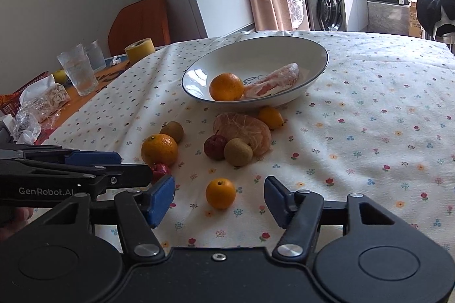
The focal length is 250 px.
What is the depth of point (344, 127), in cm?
23.3
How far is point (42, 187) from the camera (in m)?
0.107
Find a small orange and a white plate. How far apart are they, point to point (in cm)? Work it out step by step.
Small orange: pixel (221, 193), depth ≈ 18.9 cm
White plate: pixel (245, 59), depth ≈ 40.1 cm
Gap in the image plane ≈ 16.8 cm
Depth gap = 40.1 - 18.9 = 21.2 cm
Distance = √(gap in the image plane² + depth gap²) = √(16.8² + 21.2²) = 27.0 cm
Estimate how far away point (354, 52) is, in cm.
36.3
